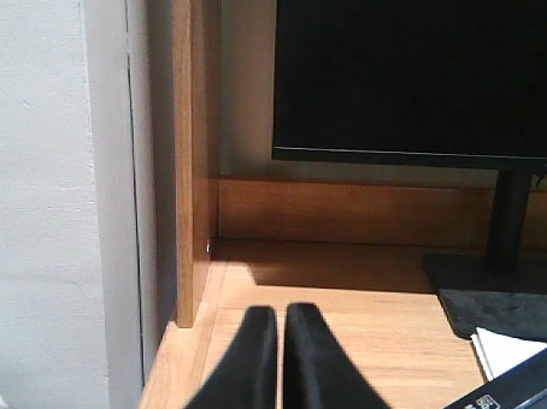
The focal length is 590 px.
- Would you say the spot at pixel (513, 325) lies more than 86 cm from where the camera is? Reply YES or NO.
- NO.
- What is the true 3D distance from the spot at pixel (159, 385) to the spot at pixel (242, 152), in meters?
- That's roughly 0.359 m.
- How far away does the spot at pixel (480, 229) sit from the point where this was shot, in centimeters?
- 75.1 cm.
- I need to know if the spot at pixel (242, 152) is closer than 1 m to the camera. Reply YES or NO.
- YES.
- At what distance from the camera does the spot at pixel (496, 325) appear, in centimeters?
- The depth is 57.4 cm.
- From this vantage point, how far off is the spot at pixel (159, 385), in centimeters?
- Approximately 48.4 cm.
